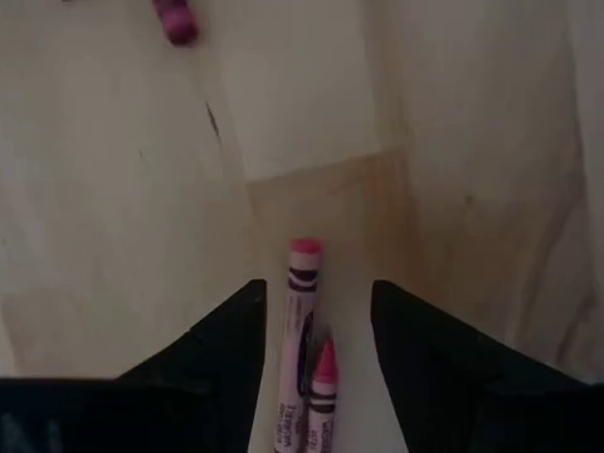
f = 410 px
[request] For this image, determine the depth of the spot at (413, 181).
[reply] Around 11.6 cm.
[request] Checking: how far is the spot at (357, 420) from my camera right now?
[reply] Approximately 13.1 cm.
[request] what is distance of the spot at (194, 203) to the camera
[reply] The camera is 12.1 cm from the spot at (194, 203).
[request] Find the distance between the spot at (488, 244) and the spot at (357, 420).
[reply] roughly 6.8 cm
